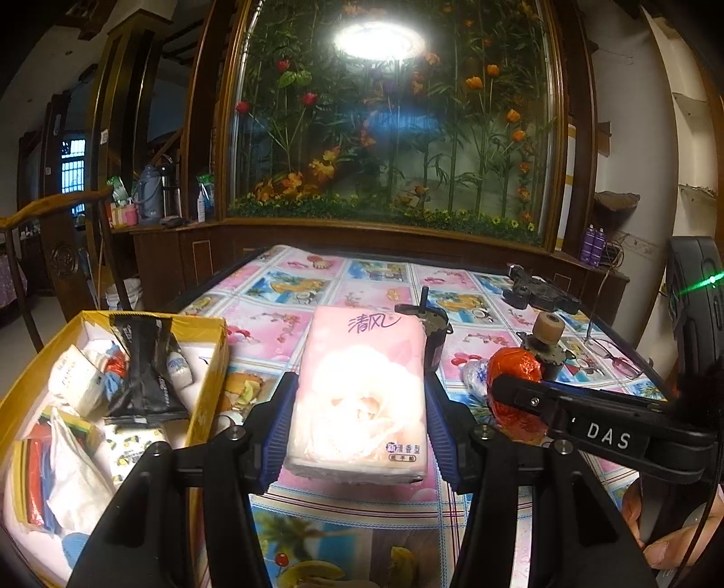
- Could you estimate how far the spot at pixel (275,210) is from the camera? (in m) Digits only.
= 1.35
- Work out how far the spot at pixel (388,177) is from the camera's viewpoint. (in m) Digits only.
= 1.29
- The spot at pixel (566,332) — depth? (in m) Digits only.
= 0.41
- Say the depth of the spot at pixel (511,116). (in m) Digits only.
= 1.07
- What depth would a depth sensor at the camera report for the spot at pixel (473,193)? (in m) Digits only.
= 1.30
